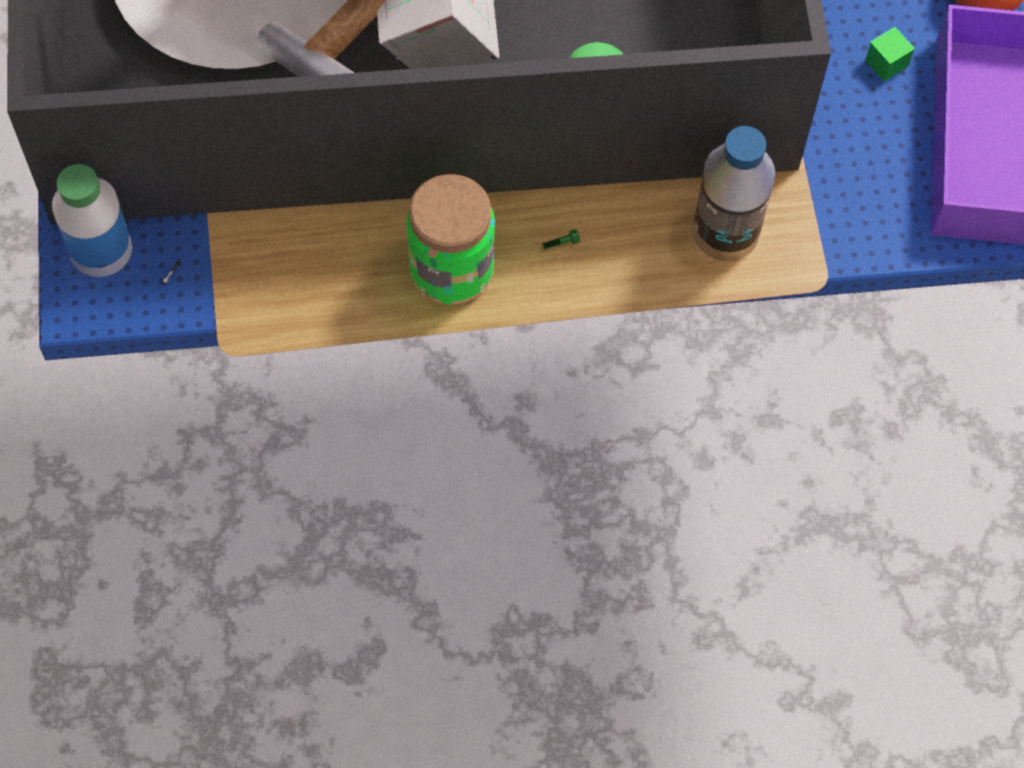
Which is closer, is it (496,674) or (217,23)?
(217,23)

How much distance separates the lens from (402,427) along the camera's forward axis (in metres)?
2.582

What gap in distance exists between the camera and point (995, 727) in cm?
243.7

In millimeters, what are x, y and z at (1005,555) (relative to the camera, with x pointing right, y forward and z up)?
(595, 2524, -207)

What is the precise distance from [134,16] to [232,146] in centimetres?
20.8

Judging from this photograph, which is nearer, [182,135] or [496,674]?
[182,135]

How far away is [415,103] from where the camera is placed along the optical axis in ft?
5.070

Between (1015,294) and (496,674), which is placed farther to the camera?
(1015,294)

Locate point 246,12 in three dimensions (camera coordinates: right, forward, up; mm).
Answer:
(-220, 1736, 308)

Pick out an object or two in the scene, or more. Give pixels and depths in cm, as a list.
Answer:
- bolt (563,240): 165.1 cm
- bottle (91,222): 157.1 cm

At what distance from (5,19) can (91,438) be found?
0.633 m

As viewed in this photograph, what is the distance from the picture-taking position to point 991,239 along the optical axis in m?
1.665

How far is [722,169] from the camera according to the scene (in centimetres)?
156.0

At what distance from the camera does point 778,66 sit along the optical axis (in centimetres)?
154.5

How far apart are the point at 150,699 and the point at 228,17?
0.989 metres

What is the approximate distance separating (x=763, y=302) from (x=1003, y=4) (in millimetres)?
972

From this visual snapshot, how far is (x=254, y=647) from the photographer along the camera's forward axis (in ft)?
8.083

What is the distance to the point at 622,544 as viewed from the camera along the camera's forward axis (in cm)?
252.3
